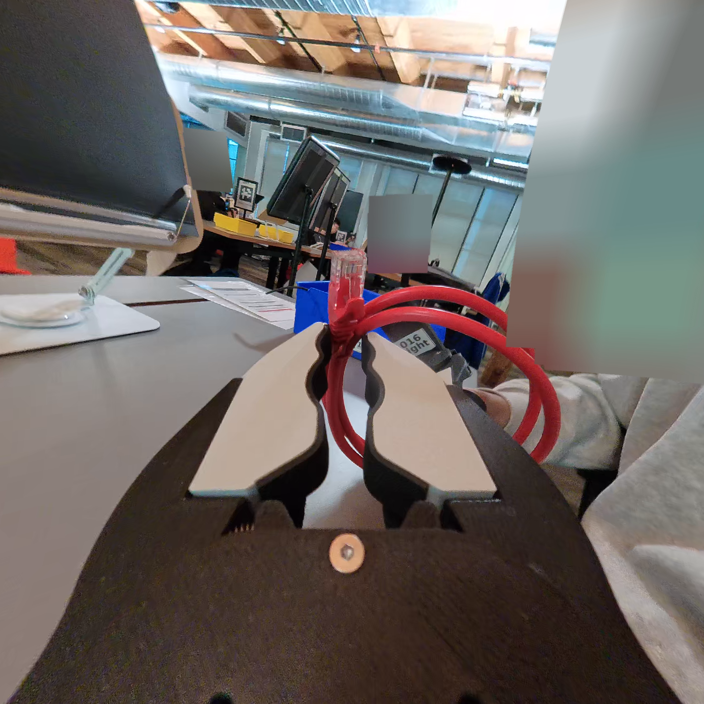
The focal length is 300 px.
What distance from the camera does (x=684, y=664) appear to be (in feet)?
0.563

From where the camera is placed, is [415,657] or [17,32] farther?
[17,32]

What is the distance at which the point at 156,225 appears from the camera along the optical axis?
0.386m

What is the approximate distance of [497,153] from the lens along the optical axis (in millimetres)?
4567

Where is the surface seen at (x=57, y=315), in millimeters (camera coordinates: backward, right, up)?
(-377, -376, 47)

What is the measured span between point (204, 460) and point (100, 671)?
0.035 metres

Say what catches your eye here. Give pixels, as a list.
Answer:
- coiled red cable (503, 345)

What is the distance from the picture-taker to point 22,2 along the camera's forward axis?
0.281m

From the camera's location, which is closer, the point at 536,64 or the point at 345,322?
the point at 345,322

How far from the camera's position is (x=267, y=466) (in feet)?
0.224

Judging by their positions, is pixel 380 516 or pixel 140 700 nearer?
pixel 140 700

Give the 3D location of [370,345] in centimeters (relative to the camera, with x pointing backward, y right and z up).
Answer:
(-11.4, 0.7, 0.2)

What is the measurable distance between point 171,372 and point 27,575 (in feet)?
0.743

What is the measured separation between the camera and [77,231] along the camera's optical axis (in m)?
0.303

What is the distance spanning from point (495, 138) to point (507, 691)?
234.35 inches

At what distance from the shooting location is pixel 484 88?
3.651 m

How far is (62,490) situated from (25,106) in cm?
34.9

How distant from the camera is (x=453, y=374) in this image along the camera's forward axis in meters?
0.251
